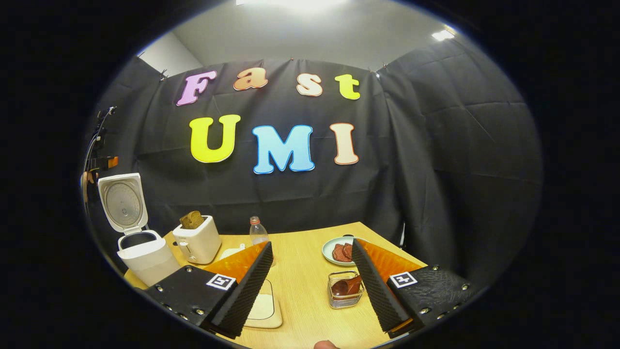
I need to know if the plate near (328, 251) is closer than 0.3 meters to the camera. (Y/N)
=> N
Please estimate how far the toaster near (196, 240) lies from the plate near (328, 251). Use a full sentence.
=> The distance separating the toaster near (196, 240) and the plate near (328, 251) is roughly 0.514 meters.
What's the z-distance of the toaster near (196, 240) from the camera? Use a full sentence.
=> The distance between the camera and the toaster near (196, 240) comes out to 0.404 meters.
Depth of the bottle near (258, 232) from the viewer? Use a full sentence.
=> The camera sees the bottle near (258, 232) at a depth of 0.461 meters.
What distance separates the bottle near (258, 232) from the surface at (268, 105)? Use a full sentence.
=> From the bottle near (258, 232) to the surface at (268, 105) it is 0.875 meters.
